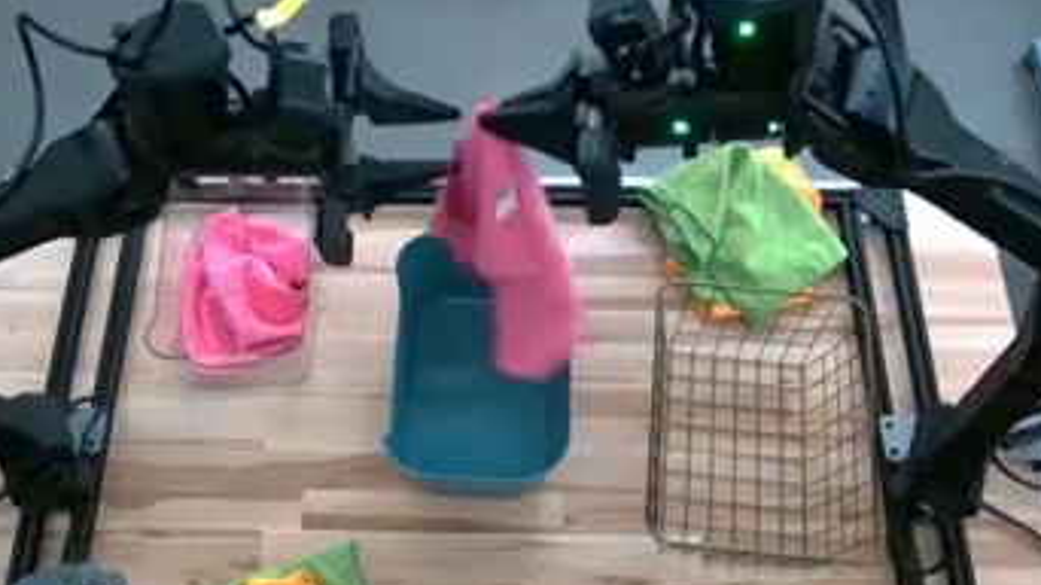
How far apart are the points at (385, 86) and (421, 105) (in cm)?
2.9
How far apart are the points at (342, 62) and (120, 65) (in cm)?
16.7
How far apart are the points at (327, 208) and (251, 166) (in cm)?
7.4
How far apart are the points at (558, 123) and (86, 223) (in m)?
0.333
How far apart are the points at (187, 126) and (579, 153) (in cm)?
26.8
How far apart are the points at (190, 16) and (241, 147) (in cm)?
9.5
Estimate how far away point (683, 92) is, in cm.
61.0
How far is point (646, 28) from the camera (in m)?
0.576
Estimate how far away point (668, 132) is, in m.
0.628
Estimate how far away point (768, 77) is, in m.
0.580
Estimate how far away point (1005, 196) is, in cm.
60.5
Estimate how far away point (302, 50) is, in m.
0.635
